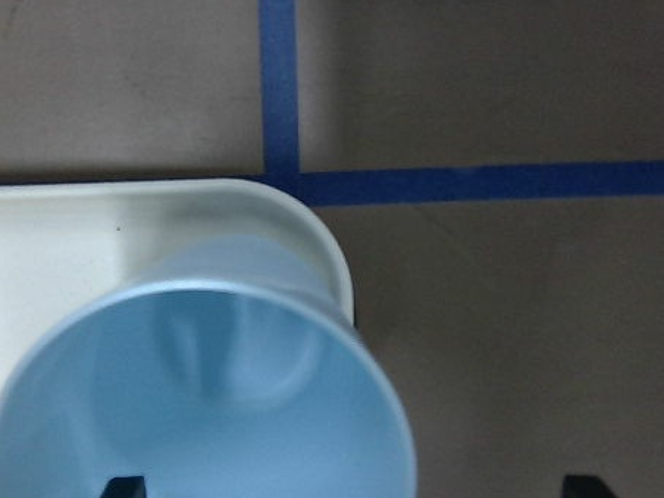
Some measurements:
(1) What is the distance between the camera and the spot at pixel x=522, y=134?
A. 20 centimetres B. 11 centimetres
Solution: A
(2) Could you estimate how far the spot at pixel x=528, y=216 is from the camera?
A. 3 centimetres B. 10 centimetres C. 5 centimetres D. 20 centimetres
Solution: D
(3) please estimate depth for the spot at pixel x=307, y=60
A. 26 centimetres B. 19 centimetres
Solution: B
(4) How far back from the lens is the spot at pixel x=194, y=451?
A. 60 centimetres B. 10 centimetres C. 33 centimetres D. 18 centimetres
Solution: D
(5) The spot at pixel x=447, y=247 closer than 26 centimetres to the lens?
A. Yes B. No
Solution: A
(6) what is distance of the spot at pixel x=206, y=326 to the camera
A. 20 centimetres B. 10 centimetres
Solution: A
